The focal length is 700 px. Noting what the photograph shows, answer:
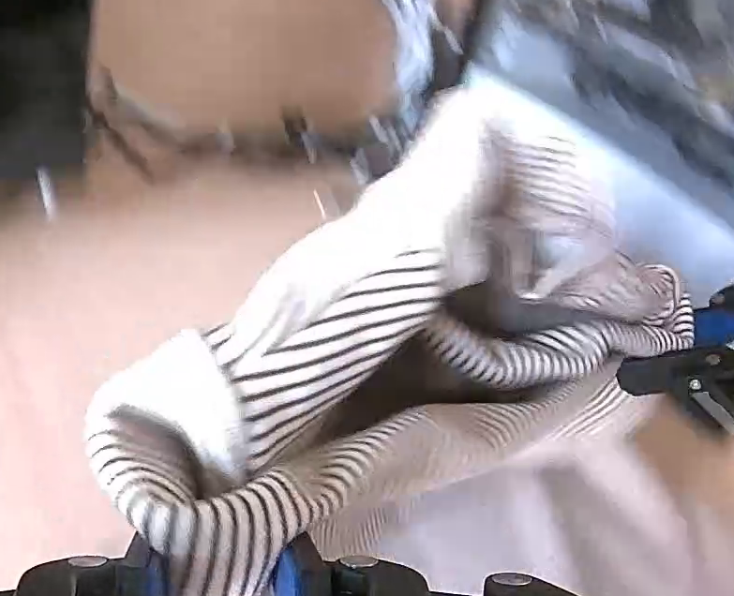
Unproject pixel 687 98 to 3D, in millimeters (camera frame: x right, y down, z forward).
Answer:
(255, -155, 484)

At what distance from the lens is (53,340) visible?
32.0cm

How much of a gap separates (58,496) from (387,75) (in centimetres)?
49.7

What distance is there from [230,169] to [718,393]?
0.413 meters

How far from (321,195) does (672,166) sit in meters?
0.287

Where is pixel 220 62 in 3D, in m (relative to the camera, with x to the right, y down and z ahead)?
(-0.106, -0.185, 0.508)

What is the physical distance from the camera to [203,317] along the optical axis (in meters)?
0.374

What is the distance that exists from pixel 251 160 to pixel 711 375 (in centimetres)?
41.2

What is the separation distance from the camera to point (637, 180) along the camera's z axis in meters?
0.472

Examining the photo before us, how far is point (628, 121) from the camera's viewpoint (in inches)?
22.76

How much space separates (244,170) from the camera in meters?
0.548

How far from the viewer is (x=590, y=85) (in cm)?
60.4

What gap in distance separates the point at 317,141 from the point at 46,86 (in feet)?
1.111

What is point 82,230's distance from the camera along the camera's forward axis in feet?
1.342

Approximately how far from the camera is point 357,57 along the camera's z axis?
0.594m

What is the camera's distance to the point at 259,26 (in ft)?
1.686

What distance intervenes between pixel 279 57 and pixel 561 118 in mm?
230

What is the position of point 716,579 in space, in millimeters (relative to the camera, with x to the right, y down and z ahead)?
(198, 142, 320)
